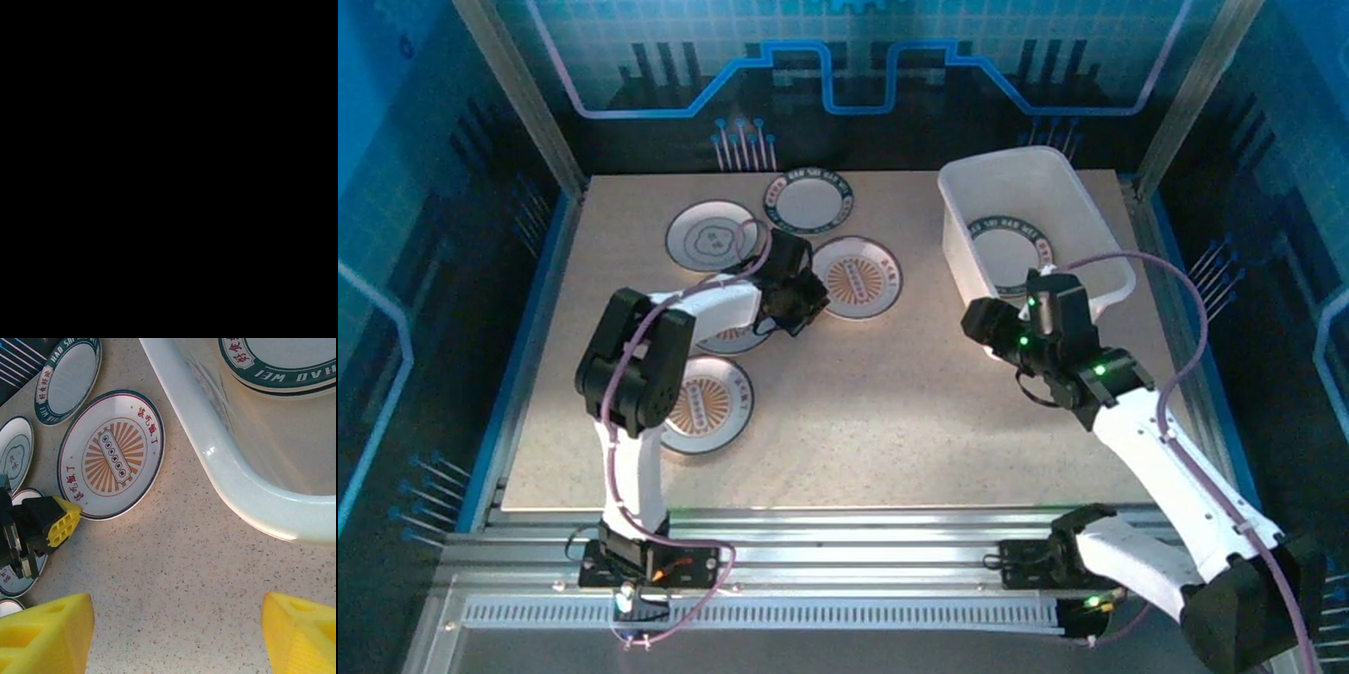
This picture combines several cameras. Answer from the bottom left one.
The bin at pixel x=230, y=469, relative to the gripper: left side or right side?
right
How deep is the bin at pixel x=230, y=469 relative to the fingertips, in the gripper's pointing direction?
2.6 cm
